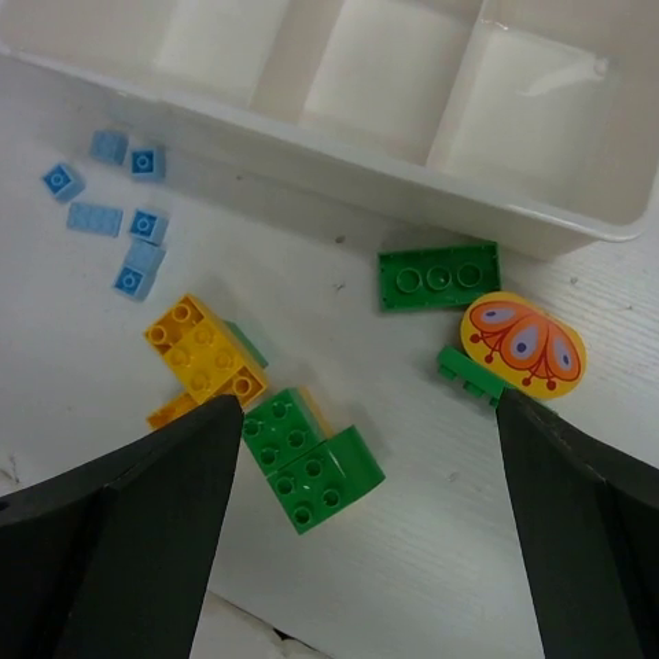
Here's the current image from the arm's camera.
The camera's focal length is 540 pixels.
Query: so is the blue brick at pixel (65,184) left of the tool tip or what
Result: Yep.
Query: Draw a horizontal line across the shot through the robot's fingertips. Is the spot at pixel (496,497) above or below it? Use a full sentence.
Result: In the shot, the spot at pixel (496,497) is below the robot's fingertips.
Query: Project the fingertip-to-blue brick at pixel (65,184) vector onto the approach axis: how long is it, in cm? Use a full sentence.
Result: The axial distance from the jaws to the blue brick at pixel (65,184) is 18.6 cm.
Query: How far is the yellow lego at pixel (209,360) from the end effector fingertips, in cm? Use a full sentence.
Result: The gap between the jaw tips and the yellow lego at pixel (209,360) is about 14.4 cm.
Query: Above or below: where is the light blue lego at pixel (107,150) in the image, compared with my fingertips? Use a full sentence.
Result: The light blue lego at pixel (107,150) appears above the fingertips in the image.
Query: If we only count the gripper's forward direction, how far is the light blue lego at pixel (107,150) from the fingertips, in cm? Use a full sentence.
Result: The fingertips would draw level with the light blue lego at pixel (107,150) after a forward move of 20.0 cm.
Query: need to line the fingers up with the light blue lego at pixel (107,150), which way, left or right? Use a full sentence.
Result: Measured against the claw, the light blue lego at pixel (107,150) lies left.
